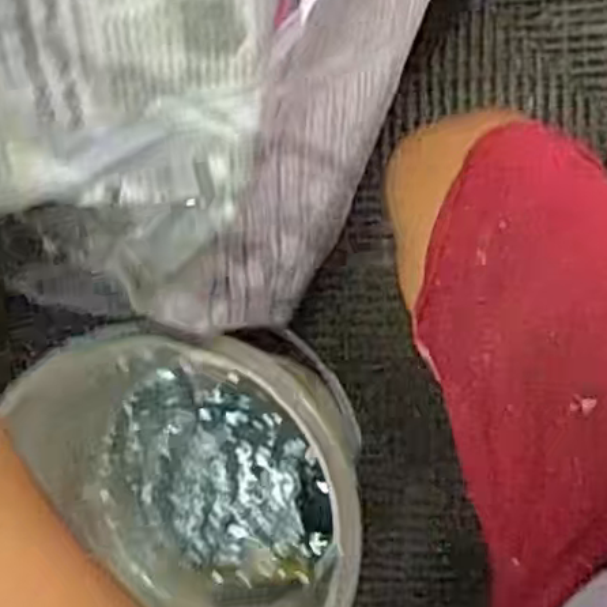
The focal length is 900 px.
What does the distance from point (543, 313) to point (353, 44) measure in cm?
21.7

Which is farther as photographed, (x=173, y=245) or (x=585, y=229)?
(x=585, y=229)

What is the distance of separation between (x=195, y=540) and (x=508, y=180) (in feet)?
1.589

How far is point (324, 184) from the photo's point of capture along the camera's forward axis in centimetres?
65.1

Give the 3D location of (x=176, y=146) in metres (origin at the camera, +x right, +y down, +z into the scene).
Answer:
(-0.053, -0.066, 0.375)

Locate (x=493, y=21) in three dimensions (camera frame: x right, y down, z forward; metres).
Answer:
(0.194, -0.289, 0.922)

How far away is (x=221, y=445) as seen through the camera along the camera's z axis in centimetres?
88.7

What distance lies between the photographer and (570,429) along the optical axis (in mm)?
578

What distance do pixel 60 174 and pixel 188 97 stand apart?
2.43 inches

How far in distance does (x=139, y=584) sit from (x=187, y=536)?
0.064 m

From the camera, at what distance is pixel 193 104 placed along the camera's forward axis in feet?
1.205

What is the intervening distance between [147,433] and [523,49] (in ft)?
1.780

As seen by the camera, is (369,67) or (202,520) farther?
(202,520)

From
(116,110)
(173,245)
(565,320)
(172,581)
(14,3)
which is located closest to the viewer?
(14,3)

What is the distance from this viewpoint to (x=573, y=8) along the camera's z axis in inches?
36.04

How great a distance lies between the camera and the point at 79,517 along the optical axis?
33.77 inches

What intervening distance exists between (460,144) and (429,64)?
0.329 m

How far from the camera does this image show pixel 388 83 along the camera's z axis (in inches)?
26.07

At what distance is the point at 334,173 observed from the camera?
65.6cm

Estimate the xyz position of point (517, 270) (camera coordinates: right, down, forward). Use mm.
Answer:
(141, -22, 592)

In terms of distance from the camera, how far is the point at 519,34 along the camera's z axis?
921 millimetres

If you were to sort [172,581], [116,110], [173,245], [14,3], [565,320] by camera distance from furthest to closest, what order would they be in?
[172,581]
[565,320]
[173,245]
[116,110]
[14,3]

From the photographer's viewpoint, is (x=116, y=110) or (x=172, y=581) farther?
(x=172, y=581)
